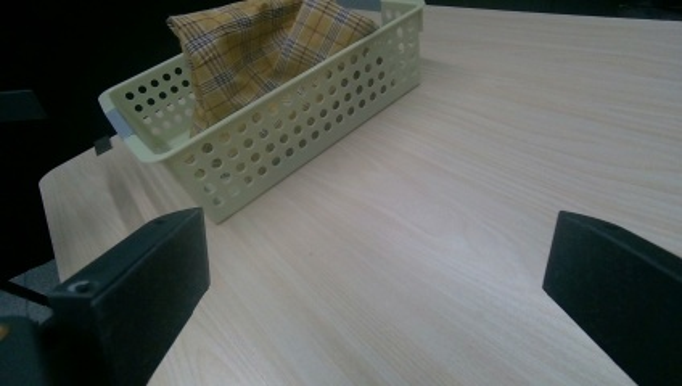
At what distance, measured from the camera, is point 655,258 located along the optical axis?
0.197 feet

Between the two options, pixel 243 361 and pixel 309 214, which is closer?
pixel 243 361

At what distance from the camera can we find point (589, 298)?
0.237ft

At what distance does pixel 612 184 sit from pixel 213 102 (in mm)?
298

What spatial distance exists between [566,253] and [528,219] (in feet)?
0.569

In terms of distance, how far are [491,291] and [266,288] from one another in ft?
0.482

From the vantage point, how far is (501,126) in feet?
1.016

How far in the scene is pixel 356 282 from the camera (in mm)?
232

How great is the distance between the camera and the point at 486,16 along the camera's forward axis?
0.484m

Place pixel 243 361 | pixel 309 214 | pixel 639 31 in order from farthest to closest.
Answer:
pixel 639 31
pixel 309 214
pixel 243 361

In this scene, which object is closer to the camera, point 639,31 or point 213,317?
point 213,317

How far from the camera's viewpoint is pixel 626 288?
2.50 inches

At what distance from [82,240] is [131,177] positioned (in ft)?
0.302

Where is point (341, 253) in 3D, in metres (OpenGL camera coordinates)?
(0.001, -0.044, -0.252)

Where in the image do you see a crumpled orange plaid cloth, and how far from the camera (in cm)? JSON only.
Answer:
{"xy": [248, 41], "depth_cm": 30.5}

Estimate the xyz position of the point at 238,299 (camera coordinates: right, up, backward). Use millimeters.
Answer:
(-71, -75, -244)

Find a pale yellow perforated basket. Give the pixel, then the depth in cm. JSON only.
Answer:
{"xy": [266, 121], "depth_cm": 28.5}

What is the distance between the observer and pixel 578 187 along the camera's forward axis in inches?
9.55

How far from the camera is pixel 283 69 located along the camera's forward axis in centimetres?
32.3
